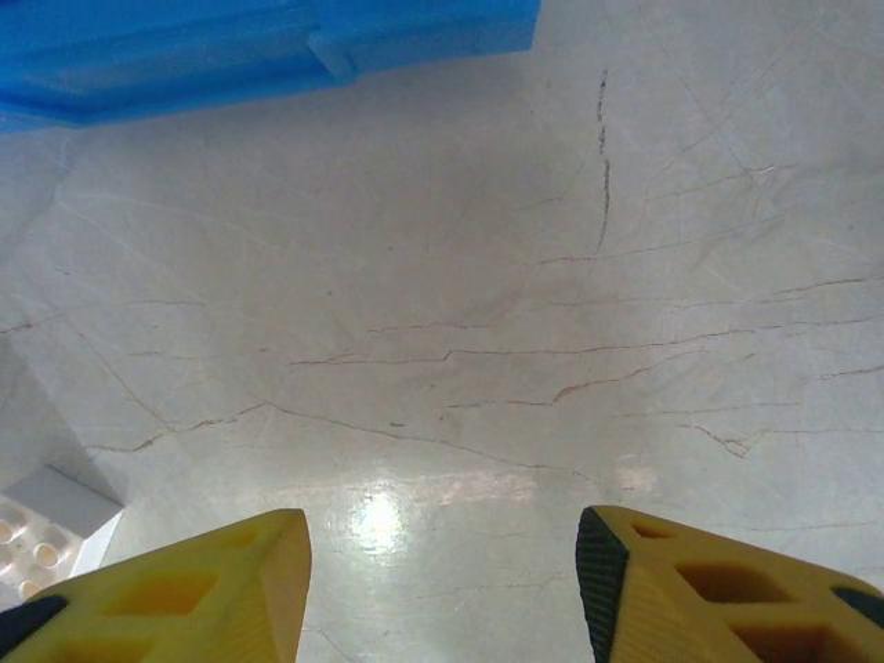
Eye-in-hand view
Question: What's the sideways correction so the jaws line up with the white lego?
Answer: Left by 12.2 cm

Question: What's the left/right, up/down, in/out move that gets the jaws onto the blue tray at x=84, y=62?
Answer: Left by 7.0 cm, up by 7.4 cm, forward by 4.8 cm

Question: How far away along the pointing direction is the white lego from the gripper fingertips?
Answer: 5.8 cm

